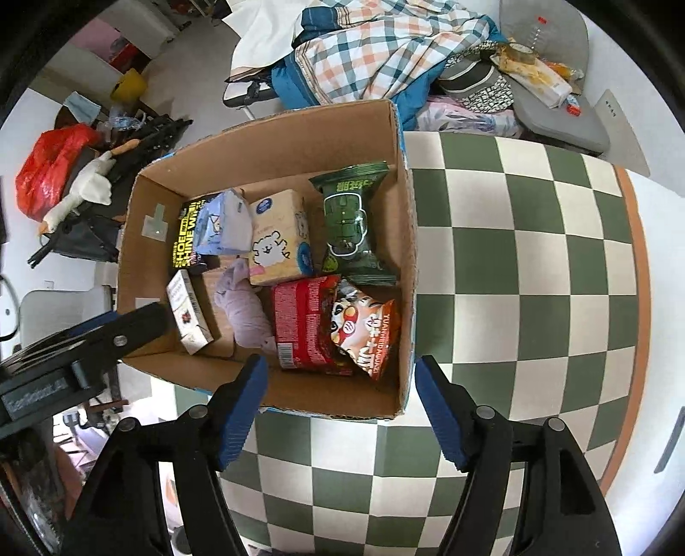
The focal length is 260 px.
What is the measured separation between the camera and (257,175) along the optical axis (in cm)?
30.0

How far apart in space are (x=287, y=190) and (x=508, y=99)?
0.799 m

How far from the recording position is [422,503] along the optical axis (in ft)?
0.794

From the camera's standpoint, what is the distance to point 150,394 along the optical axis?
124.9 centimetres

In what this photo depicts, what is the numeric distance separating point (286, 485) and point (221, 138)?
433 mm

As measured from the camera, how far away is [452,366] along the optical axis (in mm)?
254

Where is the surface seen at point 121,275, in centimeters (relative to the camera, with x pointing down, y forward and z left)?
(-1.9, 24.6, 27.3)

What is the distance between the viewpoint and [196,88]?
1400mm

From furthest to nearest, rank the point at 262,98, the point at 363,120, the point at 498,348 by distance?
1. the point at 262,98
2. the point at 498,348
3. the point at 363,120

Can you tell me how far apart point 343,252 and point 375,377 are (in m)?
0.114

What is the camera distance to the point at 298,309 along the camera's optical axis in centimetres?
25.3

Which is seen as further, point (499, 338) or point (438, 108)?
point (438, 108)

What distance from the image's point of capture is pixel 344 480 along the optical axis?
26.8cm

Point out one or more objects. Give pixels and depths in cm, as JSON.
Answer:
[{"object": "black-and-yellow packet", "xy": [184, 238], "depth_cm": 31.0}, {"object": "green-and-white checkered table", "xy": [536, 273], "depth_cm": 23.8}]

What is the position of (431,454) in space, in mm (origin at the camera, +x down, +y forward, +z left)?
(189, 248, -105)

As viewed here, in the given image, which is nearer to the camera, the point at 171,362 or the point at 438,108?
the point at 171,362

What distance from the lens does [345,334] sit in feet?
0.727

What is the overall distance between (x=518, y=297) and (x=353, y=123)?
0.246 m
